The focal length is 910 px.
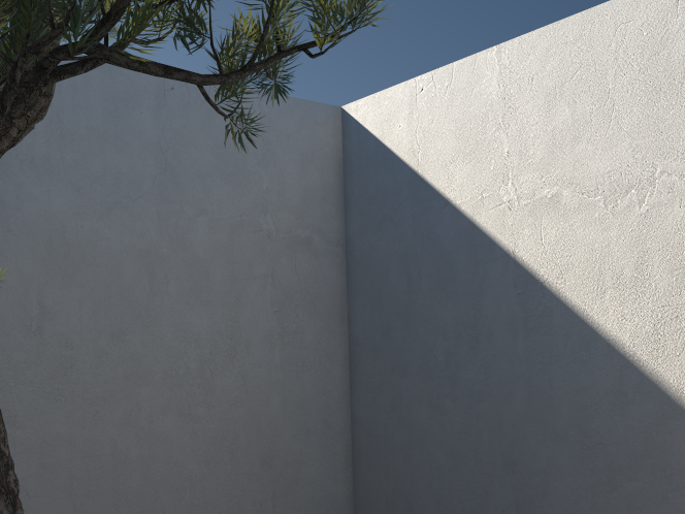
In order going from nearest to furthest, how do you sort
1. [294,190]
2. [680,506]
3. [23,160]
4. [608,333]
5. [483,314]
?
1. [680,506]
2. [608,333]
3. [23,160]
4. [483,314]
5. [294,190]

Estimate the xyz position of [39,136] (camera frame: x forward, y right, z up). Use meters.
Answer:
(4.50, -1.47, 0.58)

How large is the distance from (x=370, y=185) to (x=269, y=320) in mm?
1010

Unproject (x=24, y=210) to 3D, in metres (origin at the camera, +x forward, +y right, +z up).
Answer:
(4.40, -1.52, 0.22)

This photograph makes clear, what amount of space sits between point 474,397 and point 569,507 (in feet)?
2.57

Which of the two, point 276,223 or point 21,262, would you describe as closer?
point 21,262

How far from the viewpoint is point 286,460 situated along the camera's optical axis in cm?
517

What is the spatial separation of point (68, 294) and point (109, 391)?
525 mm

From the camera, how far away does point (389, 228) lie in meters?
5.34

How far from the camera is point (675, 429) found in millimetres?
3851

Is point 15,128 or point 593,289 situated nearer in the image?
point 15,128

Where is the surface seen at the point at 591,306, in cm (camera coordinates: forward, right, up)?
(423, 115, -23)

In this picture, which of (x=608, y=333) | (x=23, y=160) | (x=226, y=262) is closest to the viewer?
(x=608, y=333)

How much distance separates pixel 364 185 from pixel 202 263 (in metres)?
1.14

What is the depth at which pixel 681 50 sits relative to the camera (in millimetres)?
3990

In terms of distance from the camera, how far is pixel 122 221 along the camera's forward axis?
15.5 feet

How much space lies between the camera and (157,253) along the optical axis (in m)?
4.82

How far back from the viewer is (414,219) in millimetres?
5180

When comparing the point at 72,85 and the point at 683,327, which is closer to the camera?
the point at 683,327

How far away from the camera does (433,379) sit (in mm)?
4981

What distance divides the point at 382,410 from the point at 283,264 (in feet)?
3.37

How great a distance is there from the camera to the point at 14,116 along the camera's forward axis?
4.07ft

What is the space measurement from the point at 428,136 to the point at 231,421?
190 cm
